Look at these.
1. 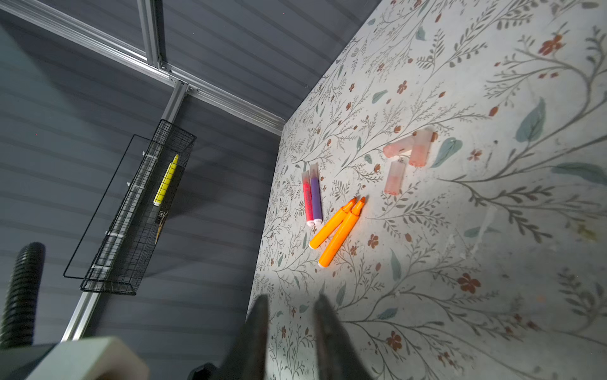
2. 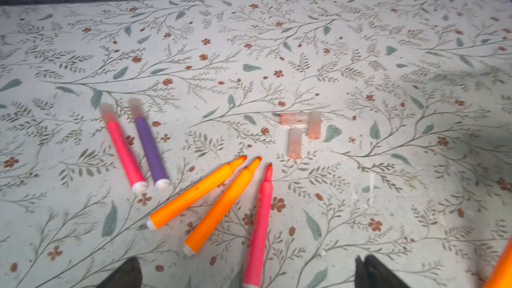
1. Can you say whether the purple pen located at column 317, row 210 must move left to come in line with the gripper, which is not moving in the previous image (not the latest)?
yep
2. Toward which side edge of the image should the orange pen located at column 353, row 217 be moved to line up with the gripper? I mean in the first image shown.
left
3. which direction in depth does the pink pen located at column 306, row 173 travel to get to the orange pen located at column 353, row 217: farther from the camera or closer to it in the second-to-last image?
closer
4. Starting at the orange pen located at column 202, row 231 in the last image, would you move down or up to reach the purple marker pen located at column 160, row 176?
up
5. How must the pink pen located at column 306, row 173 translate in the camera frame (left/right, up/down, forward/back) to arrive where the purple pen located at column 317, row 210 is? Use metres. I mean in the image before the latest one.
0.013 m to the right, 0.068 m down and 0.091 m back
